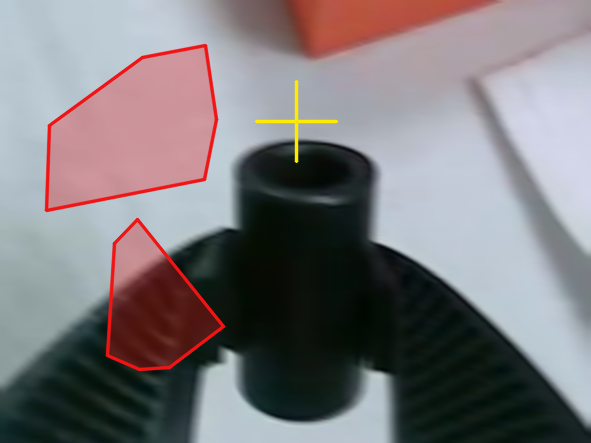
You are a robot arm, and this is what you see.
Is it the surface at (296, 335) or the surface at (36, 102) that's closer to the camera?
The surface at (296, 335)
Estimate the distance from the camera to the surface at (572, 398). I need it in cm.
Approx. 21.4cm
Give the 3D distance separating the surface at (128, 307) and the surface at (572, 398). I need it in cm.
Approx. 13.7cm
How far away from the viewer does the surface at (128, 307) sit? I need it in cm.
Approx. 11.8cm
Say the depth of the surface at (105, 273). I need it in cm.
Approx. 21.4cm
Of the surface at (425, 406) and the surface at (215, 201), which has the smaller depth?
The surface at (425, 406)
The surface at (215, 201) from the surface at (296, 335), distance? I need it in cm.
Approx. 9.1cm
